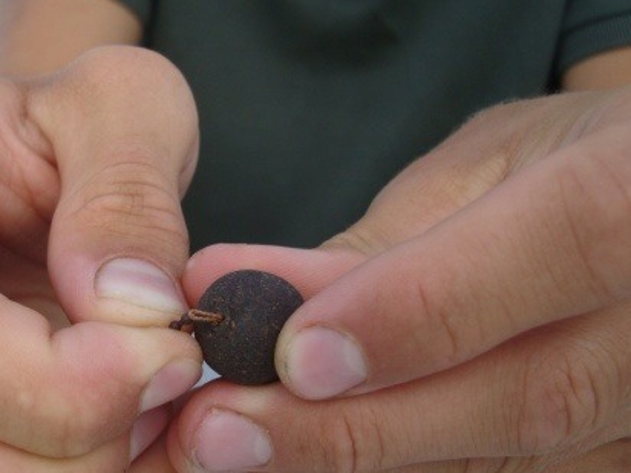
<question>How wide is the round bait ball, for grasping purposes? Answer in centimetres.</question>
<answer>1.9cm</answer>
